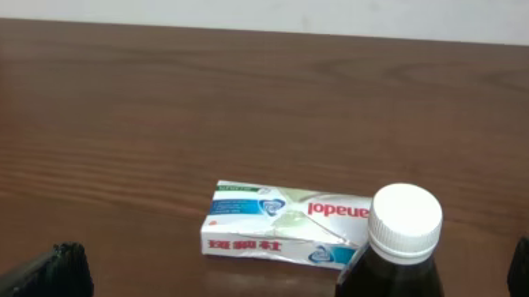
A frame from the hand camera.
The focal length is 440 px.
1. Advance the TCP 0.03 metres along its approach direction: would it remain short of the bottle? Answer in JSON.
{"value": true}
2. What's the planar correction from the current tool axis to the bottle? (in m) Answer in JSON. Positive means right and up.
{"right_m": 0.043, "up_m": -0.084}
